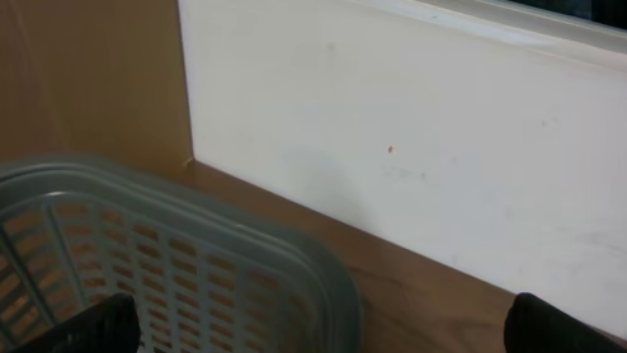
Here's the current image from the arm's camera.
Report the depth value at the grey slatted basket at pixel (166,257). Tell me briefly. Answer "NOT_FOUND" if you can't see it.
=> It's about 34.0 centimetres away.
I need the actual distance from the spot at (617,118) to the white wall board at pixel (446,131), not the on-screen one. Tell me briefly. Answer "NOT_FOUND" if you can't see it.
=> I get 18.2 centimetres.
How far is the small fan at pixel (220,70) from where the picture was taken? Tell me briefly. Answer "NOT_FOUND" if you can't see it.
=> NOT_FOUND
